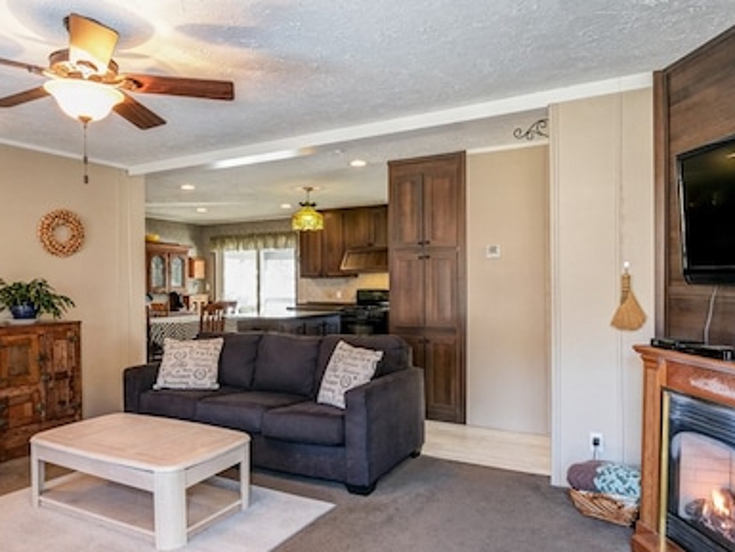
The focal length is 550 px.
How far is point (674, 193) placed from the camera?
312 centimetres

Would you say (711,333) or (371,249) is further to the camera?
(371,249)

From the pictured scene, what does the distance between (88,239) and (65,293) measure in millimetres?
554

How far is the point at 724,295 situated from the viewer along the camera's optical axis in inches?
109

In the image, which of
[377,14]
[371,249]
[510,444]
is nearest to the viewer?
[377,14]

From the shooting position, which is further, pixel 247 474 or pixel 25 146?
pixel 25 146

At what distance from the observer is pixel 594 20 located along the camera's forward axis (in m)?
2.57

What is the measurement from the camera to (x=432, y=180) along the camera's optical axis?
5.21m

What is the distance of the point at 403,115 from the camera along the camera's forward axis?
396 cm

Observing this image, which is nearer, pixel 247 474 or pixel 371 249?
pixel 247 474

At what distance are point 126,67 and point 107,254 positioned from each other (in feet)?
9.11

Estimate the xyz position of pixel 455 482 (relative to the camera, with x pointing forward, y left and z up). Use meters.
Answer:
(3.59, -0.57, -1.34)

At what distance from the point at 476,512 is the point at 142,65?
307cm

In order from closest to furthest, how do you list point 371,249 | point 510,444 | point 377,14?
point 377,14, point 510,444, point 371,249

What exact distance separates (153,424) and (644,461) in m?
2.75

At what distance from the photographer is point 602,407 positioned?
11.1ft

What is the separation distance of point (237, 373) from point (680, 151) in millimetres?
3334

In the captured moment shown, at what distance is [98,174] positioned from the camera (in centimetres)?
522

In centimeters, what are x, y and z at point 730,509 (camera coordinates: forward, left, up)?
(231, -149, -96)

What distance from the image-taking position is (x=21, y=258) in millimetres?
4514

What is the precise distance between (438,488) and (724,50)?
2841 millimetres

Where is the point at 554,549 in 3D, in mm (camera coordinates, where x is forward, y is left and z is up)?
(2705, -909, -1333)

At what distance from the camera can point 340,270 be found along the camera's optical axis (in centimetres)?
829
